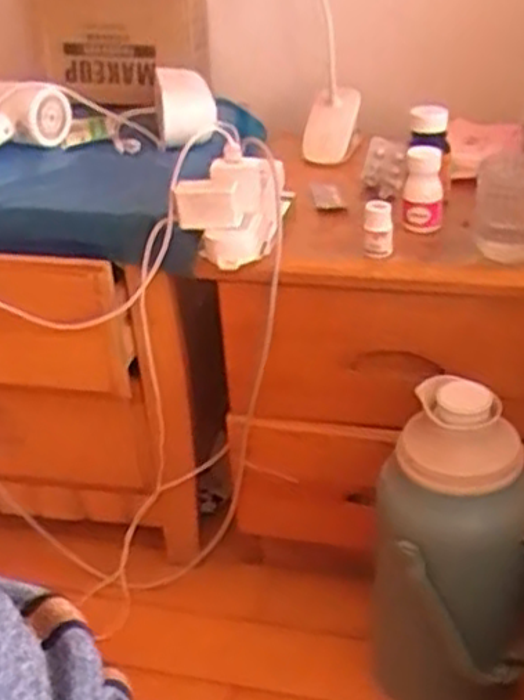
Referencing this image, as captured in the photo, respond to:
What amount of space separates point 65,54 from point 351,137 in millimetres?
392

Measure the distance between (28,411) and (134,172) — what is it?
1.005 ft

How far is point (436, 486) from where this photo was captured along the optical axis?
0.788m

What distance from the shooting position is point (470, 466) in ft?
2.545

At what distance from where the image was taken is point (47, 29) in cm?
118.0

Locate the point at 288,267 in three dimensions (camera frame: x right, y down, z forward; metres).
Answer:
(0.026, -0.083, 0.903)

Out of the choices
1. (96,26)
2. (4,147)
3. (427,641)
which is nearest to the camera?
(427,641)

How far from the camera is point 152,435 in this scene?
1058 mm

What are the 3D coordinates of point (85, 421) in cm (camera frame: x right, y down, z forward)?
(-20.4, 8.2, 106.4)

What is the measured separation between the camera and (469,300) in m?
0.849

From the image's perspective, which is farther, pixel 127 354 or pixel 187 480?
pixel 187 480

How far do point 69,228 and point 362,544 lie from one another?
1.585 ft

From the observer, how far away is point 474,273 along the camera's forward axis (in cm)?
84.6

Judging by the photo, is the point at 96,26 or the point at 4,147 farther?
the point at 96,26

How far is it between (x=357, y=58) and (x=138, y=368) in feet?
2.142

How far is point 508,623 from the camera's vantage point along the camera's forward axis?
86.7 centimetres

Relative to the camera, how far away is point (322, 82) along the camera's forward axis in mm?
1083

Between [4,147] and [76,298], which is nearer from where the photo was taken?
[76,298]

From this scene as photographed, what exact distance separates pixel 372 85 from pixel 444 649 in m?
0.878

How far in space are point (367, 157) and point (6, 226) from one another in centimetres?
41.5

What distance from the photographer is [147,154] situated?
1047mm

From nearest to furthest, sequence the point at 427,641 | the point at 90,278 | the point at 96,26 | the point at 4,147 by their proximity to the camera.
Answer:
the point at 427,641 → the point at 90,278 → the point at 4,147 → the point at 96,26

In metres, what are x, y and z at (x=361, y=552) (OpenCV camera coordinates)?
(0.118, 0.239, 1.072)
